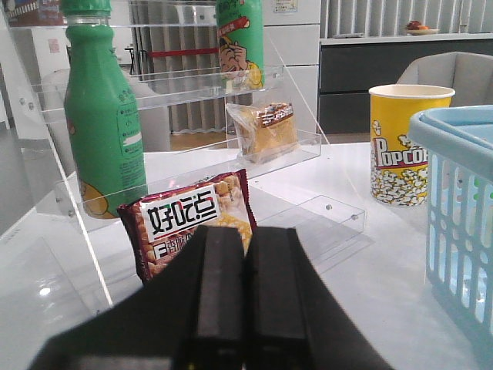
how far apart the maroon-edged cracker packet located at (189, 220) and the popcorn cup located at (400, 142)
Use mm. About 352mm
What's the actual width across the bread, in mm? About 80mm
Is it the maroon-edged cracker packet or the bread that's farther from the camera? The bread
